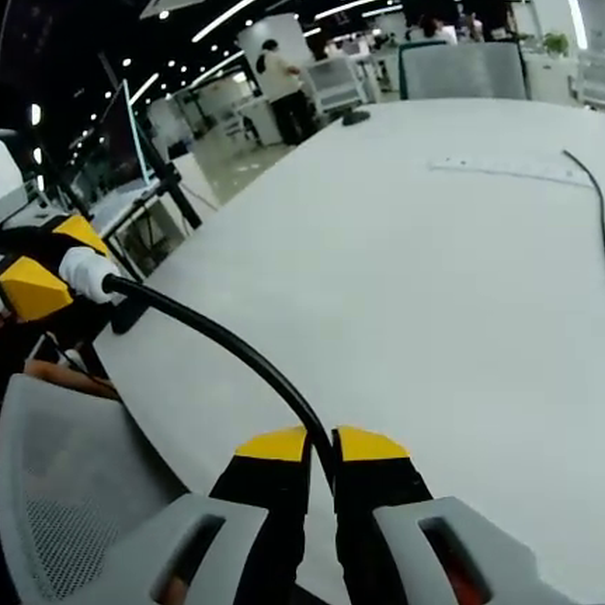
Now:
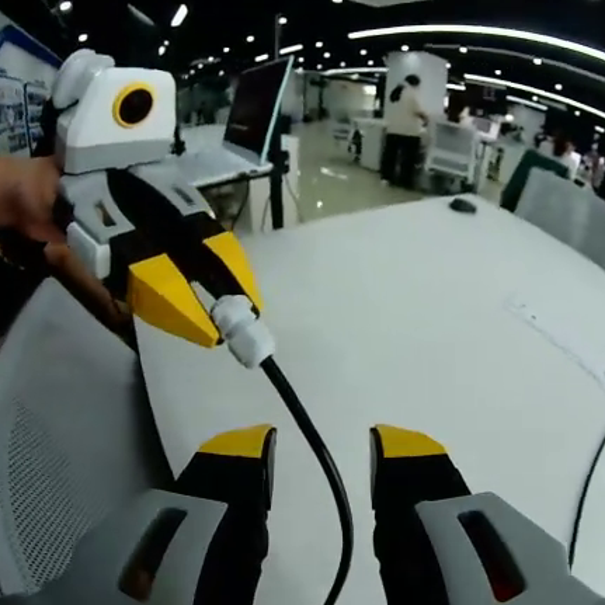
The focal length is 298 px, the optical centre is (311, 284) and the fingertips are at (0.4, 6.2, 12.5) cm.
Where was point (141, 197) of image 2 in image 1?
[10, 236]
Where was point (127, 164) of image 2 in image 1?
out of view
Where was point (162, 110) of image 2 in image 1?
[2, 168]
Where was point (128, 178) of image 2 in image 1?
[2, 233]
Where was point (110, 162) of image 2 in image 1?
out of view
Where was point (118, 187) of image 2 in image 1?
out of view
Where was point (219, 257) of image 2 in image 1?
[66, 234]
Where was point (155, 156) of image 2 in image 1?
[17, 206]
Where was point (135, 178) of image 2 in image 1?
[7, 230]
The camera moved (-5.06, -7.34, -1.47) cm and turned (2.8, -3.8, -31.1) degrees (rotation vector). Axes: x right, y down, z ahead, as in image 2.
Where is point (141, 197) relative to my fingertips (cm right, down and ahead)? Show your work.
Same point in image 1: (10, 236)
Lens distortion: too large to triangulate
Depth by eye ≈ 14.8 cm
Right of the camera ≈ -9.9 cm
Down from the camera ≈ -5.1 cm
Offset = (right, down, depth) - fingertips = (-9.9, -5.1, 14.8) - (0.4, 6.2, 12.5) = (-10.3, -11.3, 2.3) cm
Between the fingers? no
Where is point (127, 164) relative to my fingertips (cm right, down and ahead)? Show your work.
Same point in image 1: out of view, so can't triangulate
Depth by eye ≈ 14.5 cm
Right of the camera ≈ -11.2 cm
Down from the camera ≈ -7.3 cm
Offset = (right, down, depth) - fingertips = (-11.2, -7.3, 14.5) - (0.4, 6.2, 12.5) = (-11.6, -13.5, 2.0) cm
Between the fingers? no
